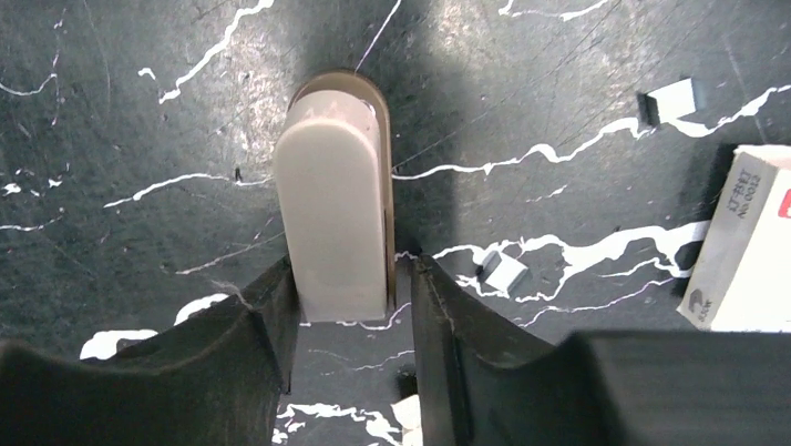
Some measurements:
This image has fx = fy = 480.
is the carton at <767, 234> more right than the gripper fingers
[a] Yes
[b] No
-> [a]
